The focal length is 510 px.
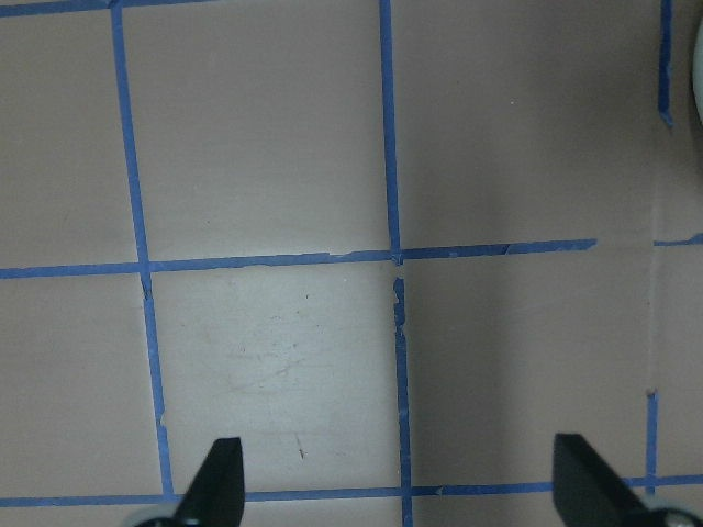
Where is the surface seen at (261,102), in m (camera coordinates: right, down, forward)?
(-0.086, -0.145, 0.461)

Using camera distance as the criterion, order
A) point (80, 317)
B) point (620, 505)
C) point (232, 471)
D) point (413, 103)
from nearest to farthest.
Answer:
1. point (620, 505)
2. point (232, 471)
3. point (413, 103)
4. point (80, 317)

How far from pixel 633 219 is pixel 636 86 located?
11.8cm

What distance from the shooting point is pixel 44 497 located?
1.715ft

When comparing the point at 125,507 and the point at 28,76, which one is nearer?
the point at 28,76

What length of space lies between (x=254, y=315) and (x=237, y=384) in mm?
72

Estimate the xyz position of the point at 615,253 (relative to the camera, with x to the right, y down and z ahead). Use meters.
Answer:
(0.241, -0.009, 0.471)

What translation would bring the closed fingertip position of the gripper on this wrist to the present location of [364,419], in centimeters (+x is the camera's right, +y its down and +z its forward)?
(-0.4, 9.7, 34.1)

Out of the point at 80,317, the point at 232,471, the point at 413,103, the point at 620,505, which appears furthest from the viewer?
the point at 80,317

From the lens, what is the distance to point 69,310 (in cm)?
49.3

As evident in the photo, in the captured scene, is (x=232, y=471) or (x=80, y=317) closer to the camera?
(x=232, y=471)

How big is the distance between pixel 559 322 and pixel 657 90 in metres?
0.225

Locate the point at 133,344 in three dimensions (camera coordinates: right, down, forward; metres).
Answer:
(-0.218, 0.080, 0.497)

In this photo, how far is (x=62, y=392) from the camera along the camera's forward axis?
19.92 inches

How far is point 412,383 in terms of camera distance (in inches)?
19.50

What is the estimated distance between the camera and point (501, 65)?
17.76 inches

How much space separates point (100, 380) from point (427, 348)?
325 millimetres

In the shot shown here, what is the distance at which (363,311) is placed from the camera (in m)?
0.486

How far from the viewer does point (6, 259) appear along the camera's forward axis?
0.488 metres

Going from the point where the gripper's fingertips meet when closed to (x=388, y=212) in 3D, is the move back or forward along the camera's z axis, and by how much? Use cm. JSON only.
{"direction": "forward", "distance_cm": 31.2}

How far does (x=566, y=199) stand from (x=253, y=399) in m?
0.354

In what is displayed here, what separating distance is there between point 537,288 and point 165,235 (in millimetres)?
355

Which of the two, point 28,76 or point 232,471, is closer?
point 232,471

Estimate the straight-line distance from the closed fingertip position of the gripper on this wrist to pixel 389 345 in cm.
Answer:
33.1

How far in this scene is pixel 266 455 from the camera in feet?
1.672

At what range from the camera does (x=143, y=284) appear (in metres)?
0.488

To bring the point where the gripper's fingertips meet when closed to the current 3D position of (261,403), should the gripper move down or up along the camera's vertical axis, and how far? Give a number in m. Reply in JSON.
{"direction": "down", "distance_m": 0.081}
